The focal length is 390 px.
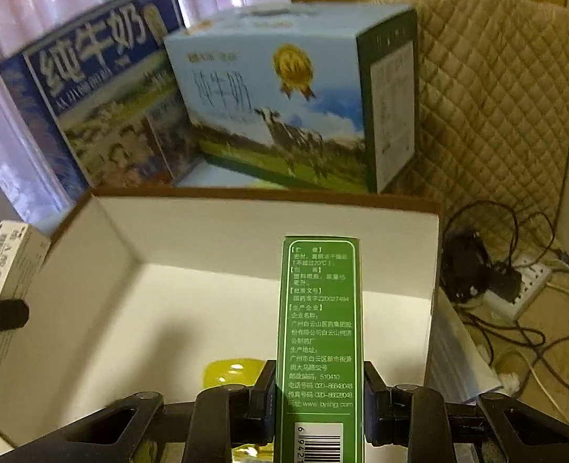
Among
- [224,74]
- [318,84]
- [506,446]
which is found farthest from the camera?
[224,74]

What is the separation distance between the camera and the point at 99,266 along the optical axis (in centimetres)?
39.4

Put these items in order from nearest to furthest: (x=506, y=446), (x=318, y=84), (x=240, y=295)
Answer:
(x=506, y=446), (x=318, y=84), (x=240, y=295)

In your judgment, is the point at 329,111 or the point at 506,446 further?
the point at 329,111

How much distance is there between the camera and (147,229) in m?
0.393

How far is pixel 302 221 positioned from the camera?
0.309 meters

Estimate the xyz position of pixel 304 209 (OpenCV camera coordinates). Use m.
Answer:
(0.015, -0.016, 0.299)

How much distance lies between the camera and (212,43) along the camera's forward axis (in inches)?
15.56

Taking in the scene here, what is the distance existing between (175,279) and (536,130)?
2.054 feet

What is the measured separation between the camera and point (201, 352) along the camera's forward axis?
1.130 ft

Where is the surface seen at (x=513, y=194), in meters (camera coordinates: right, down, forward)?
(0.428, -0.080, 0.651)

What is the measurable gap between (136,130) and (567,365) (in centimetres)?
76.9

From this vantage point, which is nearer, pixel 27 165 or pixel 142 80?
pixel 142 80

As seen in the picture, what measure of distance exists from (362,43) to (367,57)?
1.5cm

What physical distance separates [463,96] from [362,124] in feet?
0.911

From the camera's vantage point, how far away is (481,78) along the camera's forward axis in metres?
0.514

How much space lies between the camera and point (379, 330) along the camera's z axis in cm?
32.2

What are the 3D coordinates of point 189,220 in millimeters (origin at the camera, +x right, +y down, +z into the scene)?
(-88, -11, 357)

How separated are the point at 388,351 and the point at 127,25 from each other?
0.452 meters

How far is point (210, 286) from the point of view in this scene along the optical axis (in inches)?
15.66

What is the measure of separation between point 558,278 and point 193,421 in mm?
811

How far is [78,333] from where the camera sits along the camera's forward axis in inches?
14.31

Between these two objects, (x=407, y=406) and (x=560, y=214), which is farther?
(x=560, y=214)
